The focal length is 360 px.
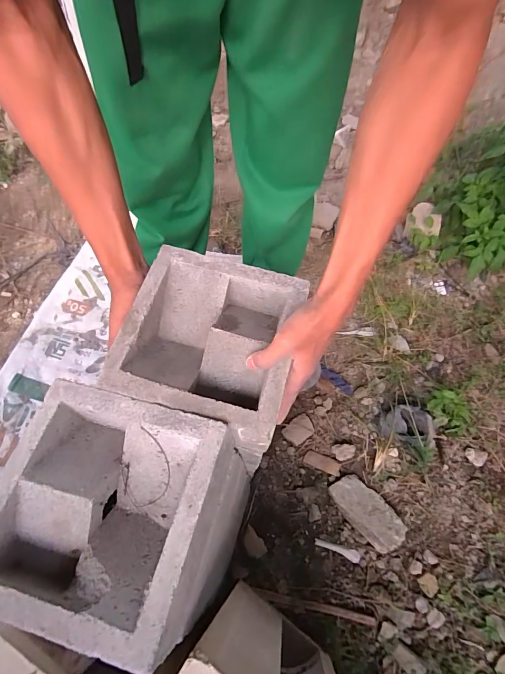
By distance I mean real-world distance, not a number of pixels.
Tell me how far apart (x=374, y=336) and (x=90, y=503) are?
0.773m

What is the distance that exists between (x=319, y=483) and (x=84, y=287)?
2.685 feet

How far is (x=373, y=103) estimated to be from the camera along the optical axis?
312 mm

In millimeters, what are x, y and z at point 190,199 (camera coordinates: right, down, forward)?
(-111, -246, 648)

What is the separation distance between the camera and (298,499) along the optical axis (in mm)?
763

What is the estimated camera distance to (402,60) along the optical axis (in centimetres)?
28.7

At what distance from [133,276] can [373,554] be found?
2.241ft

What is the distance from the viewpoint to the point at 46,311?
3.290 feet

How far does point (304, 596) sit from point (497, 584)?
35.4cm

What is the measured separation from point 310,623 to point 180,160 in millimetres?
838

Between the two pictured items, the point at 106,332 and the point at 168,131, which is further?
the point at 106,332

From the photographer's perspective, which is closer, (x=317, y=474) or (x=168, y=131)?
(x=168, y=131)

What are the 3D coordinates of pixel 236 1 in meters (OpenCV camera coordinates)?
(-0.018, -0.387, 0.420)

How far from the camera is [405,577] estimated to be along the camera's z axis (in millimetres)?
693

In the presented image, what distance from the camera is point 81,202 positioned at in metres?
0.378

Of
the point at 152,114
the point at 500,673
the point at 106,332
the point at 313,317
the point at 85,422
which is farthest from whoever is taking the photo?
the point at 106,332

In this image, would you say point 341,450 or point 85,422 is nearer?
point 85,422

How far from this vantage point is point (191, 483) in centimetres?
33.6

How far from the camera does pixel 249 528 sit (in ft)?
2.403

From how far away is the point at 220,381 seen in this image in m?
0.429

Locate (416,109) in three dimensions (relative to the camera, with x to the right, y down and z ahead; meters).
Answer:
(0.134, -0.186, 0.297)

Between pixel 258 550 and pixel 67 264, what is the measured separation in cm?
93.1

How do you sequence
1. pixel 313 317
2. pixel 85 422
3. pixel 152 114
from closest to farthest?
pixel 313 317 < pixel 85 422 < pixel 152 114
